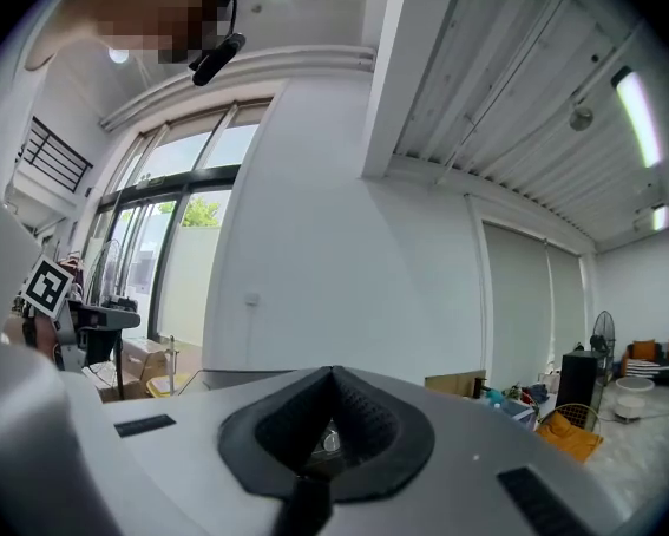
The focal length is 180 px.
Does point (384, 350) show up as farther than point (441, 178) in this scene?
No

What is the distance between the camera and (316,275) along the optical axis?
1.316 meters

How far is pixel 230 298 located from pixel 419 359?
1539mm

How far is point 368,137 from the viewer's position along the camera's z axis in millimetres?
1213

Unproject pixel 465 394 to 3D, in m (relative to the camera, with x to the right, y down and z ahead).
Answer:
(1.119, 1.057, 1.092)

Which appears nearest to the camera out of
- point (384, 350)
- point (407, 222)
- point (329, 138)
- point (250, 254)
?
point (384, 350)

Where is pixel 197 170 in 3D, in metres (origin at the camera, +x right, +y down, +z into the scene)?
(-1.774, -1.299, 1.826)

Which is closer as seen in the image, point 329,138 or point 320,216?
point 320,216

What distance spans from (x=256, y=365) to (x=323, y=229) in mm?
1163

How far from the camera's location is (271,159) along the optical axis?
158.0cm

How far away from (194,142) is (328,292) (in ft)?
10.676

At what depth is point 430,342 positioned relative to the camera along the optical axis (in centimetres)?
123.5

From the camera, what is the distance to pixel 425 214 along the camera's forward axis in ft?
4.971

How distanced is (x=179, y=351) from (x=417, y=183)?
2.801 metres

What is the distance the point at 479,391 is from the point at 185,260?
10.124 feet

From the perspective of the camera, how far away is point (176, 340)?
1.393m

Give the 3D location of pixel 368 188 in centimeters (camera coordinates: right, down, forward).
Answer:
(31.1, -72.7, 153.8)

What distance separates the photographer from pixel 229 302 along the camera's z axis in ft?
4.035

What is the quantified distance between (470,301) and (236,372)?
1815 mm

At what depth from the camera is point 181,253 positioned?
163.1 centimetres

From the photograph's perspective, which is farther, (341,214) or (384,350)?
(341,214)

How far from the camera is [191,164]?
77.05 inches

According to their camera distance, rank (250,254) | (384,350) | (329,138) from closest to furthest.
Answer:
(384,350) < (250,254) < (329,138)
